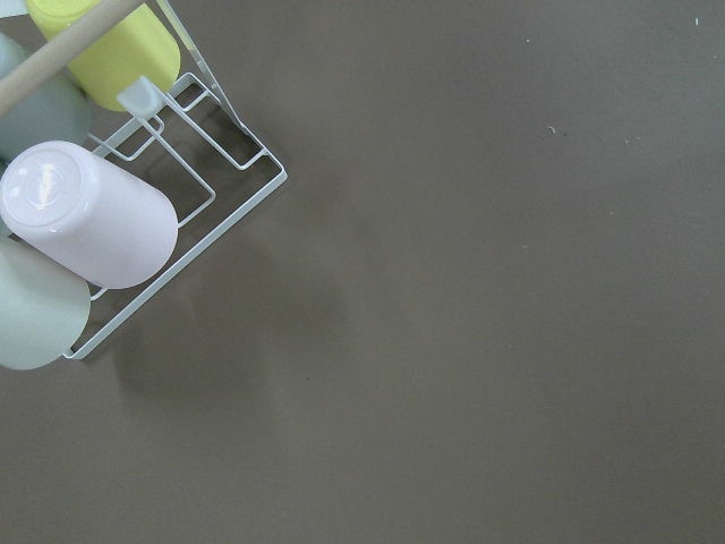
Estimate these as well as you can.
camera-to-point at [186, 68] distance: 48 cm
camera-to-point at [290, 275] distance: 43 cm
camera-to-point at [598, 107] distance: 44 cm
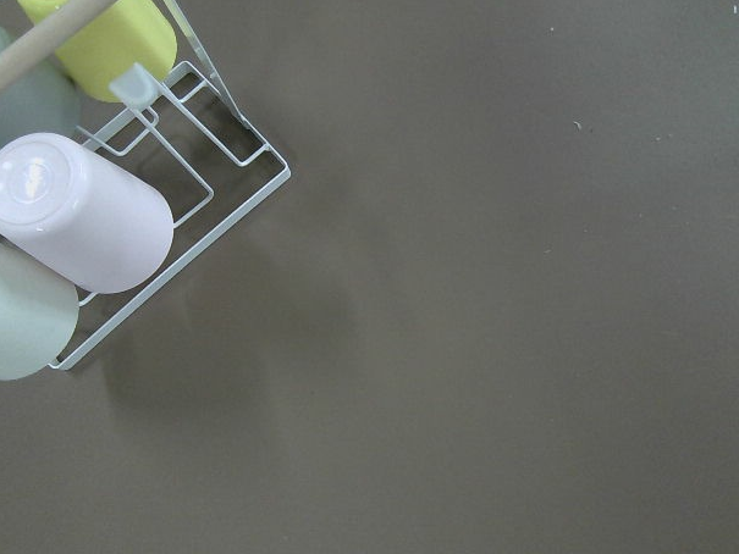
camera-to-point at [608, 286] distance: 41 cm
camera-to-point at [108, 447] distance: 41 cm
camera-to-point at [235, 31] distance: 48 cm
